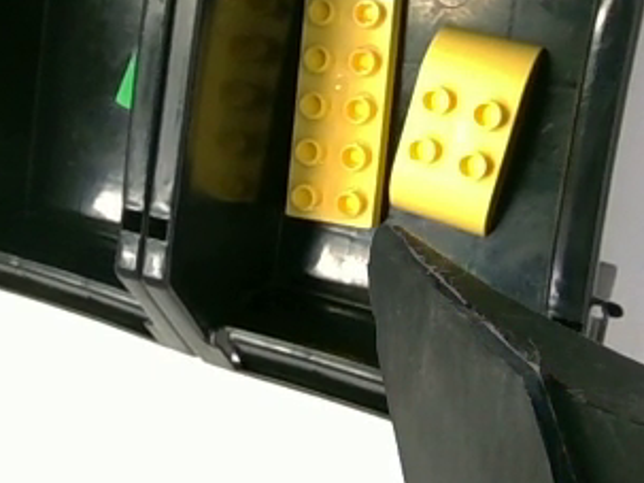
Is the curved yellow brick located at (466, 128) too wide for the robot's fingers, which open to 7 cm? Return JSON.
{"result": false}
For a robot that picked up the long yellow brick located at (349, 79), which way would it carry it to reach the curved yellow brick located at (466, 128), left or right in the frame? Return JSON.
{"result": "right"}
